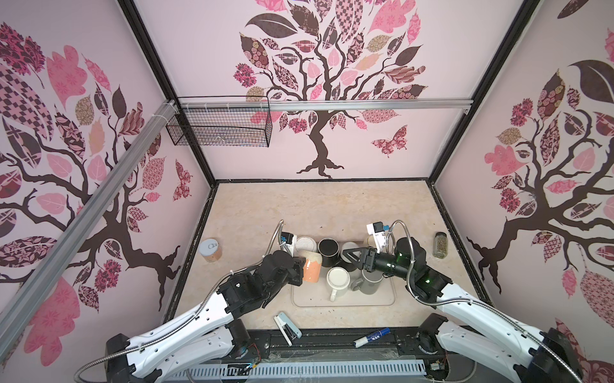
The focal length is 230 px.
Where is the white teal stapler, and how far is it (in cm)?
(290, 333), 76.0 cm
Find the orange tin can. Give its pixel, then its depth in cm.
(209, 249), 91.9 cm
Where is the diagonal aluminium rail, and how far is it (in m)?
(139, 141), 0.730 m
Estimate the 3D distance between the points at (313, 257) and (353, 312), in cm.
26.3
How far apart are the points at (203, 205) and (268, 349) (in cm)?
76.1
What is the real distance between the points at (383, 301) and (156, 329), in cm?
68.9
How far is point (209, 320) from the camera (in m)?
0.47
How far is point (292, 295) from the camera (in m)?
0.84
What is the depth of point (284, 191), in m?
1.19
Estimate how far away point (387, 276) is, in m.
0.67
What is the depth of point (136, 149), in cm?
70.2
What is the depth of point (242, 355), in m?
0.72
